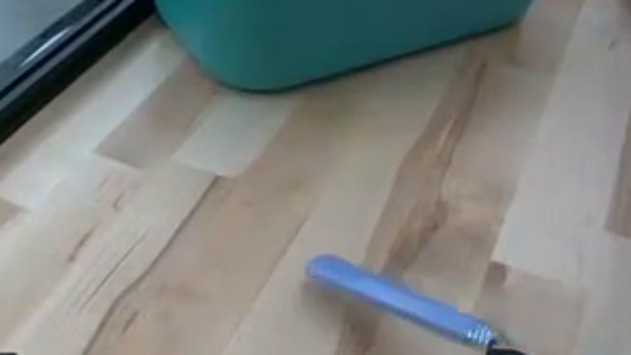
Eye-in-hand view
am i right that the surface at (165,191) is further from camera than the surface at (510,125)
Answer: no
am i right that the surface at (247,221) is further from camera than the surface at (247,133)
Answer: no
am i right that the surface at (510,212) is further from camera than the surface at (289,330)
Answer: yes
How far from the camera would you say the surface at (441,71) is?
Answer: around 466 millimeters
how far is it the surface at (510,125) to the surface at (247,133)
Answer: around 151 millimeters
